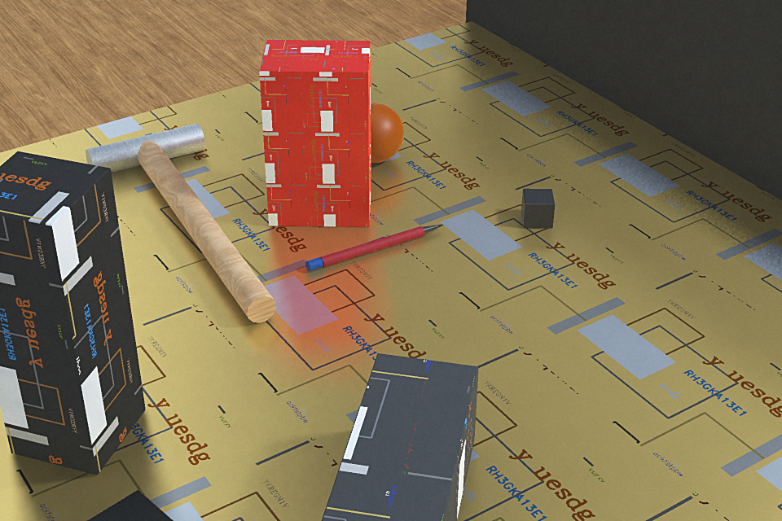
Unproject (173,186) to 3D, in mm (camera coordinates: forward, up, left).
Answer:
(1108, 66, 195)

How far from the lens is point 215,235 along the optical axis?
41.01 inches

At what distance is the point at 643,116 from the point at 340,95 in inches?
15.11

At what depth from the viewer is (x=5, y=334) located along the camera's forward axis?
2.604ft

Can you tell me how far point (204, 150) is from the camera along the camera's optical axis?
120.6cm

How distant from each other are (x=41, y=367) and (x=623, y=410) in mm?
411

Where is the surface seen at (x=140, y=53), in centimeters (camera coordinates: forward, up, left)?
(340.4, 57.2, 69.1)

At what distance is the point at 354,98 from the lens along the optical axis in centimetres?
102.6

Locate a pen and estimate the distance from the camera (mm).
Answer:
(369, 247), 1060 mm

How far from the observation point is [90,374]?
80.6 cm

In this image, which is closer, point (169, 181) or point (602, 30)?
point (169, 181)

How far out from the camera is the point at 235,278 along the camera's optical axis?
39.18 inches

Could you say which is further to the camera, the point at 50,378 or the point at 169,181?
the point at 169,181

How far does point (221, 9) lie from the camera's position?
3.652m

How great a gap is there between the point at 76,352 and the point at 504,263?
1.330ft

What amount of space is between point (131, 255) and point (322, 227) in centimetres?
16.9

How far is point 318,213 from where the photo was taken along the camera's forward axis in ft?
3.581

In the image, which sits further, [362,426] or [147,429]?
[147,429]
